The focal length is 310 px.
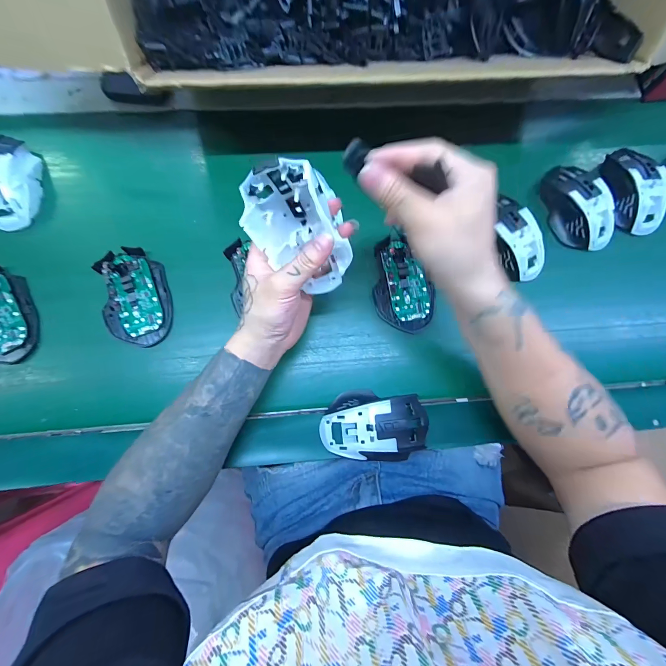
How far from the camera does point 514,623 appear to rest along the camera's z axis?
7.96 inches

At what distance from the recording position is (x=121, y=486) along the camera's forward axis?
0.857ft

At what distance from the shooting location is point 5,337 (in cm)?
34.2

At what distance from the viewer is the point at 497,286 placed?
23.0 centimetres

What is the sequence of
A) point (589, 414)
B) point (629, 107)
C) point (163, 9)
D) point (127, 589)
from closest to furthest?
point (127, 589), point (589, 414), point (163, 9), point (629, 107)

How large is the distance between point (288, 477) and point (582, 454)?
372mm

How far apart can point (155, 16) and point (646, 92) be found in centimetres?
62.5

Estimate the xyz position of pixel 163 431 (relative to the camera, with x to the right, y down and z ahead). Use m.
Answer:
(-0.152, 0.088, 0.275)

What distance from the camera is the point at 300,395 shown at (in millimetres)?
378

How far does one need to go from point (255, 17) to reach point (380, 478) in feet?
1.857

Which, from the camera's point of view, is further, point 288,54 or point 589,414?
point 288,54

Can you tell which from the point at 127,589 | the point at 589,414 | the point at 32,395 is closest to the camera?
the point at 127,589

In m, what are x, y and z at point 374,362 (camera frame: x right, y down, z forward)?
(0.049, 0.035, 0.362)

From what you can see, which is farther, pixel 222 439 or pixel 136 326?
pixel 136 326

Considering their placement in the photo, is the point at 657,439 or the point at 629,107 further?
the point at 657,439

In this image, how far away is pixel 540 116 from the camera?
499 mm

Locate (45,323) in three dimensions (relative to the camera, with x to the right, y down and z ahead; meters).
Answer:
(-0.336, -0.011, 0.357)

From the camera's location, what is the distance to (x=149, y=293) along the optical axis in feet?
1.171

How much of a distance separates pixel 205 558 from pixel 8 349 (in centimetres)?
38.4

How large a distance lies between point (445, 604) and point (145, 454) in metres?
0.272

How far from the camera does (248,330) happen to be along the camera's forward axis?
0.267m

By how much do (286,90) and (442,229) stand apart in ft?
1.296

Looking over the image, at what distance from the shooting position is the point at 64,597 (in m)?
0.215
